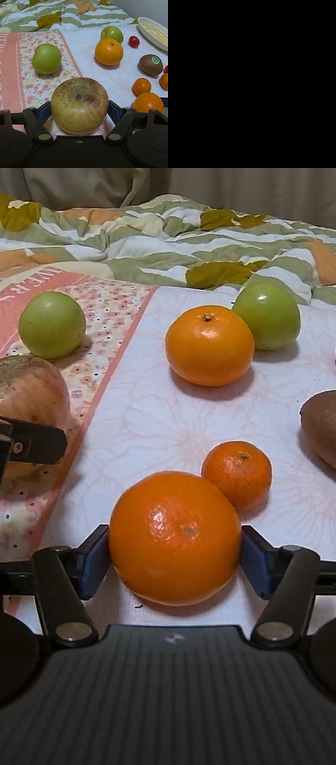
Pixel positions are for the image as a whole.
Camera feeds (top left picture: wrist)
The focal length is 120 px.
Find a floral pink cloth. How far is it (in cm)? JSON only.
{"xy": [5, 76], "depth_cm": 18.9}
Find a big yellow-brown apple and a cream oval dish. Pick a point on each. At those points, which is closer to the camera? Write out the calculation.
Big yellow-brown apple: at (79, 105), depth ≈ 11.7 cm
Cream oval dish: at (159, 36), depth ≈ 38.3 cm
Depths: 11.7 < 38.3
Closer to the camera: big yellow-brown apple
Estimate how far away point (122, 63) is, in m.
0.258
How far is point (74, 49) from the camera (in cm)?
26.2
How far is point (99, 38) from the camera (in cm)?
30.2
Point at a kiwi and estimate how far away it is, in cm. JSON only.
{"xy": [151, 64], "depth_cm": 22.2}
